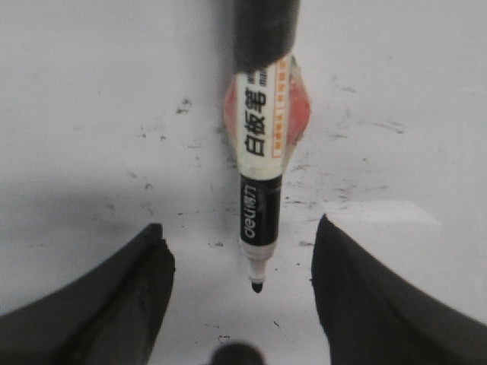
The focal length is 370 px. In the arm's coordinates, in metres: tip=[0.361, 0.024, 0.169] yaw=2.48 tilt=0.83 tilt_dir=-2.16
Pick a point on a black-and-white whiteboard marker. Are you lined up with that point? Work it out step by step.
Black-and-white whiteboard marker: pixel (259, 151)
Going straight down, the gripper lands at: (249, 306)
Offset right in the picture: about 0.005 m
Offset up in the picture: about 0.034 m
Picture right, in the arm's axes = (cos(yaw), sin(yaw)) = (cos(2.48), sin(2.48)) = (-0.789, 0.614)
Picture up, in the arm's axes = (-sin(yaw), cos(yaw)) = (-0.614, -0.789)
Move = offset right * picture right + offset up * picture up = 0.005 * (-0.789, 0.614) + 0.034 * (-0.614, -0.789) = (-0.025, -0.024) m
Target = tip + move = (0.361, 0.024) + (-0.025, -0.024) = (0.336, 0.000) m
Length of the move = sqrt((-0.025)^2 + (-0.024)^2) = 0.035 m
Lined up (within 0.02 m)? 0.035 >= 0.02, so no
